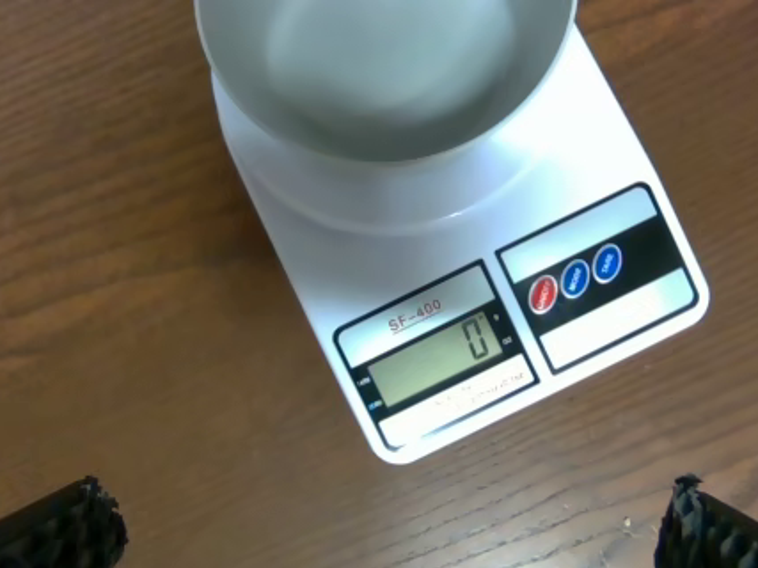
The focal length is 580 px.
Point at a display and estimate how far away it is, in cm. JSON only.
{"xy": [462, 345], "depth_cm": 23.2}
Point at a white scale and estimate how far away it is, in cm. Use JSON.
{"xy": [492, 268], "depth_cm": 23.2}
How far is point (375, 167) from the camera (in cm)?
17.4
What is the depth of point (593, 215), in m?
0.231
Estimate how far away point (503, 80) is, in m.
0.205
